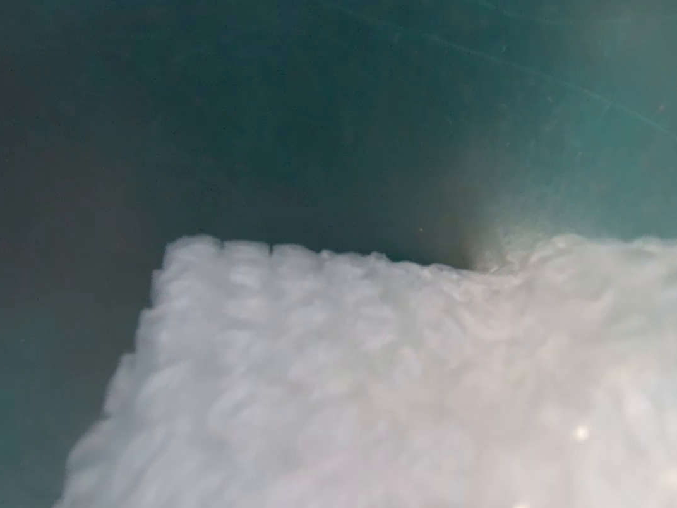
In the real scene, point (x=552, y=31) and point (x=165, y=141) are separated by 101 millimetres, point to point.
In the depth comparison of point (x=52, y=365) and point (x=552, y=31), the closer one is point (x=552, y=31).
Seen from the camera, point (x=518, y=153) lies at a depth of 113 millimetres.
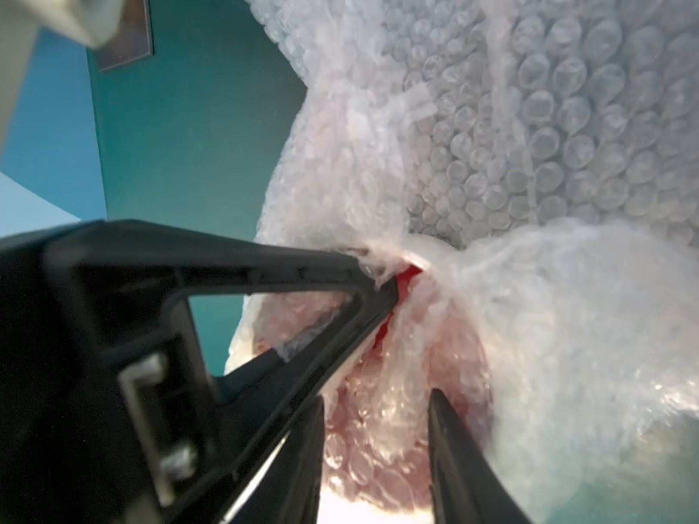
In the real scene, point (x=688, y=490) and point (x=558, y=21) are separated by 174 millimetres, point to point.
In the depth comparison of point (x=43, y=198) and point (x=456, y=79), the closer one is point (x=456, y=79).
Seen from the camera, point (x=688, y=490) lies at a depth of 112 millimetres.
